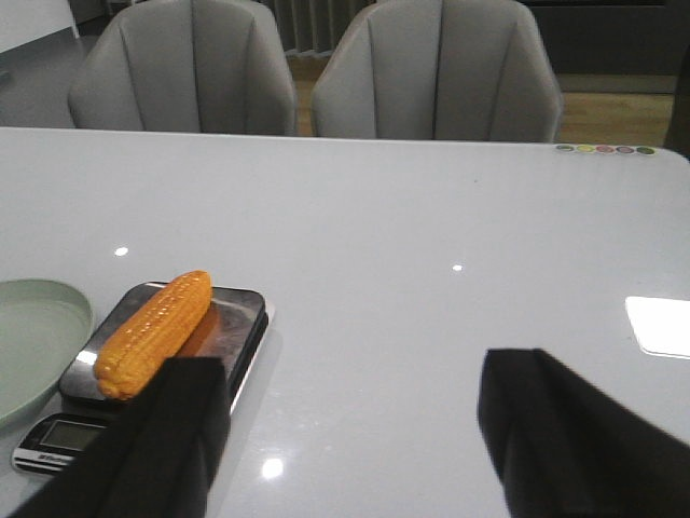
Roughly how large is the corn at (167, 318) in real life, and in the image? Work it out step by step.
Real size: about 12.8 cm
Endpoints: (100, 389), (209, 276)
Size in the image = sqrt((209 - 100)^2 + (389 - 276)^2) = 157 px
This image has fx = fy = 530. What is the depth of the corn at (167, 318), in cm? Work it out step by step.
Depth = focal length * real size / size in the image = 530 * 12.8 / 157 = 43.2 cm
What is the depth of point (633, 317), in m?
0.503
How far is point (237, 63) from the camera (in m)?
1.130
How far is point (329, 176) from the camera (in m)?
0.771
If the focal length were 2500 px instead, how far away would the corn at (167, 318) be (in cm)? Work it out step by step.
Depth = focal length * real size / size in the image = 2500 * 12.8 / 157 = 203.8 cm
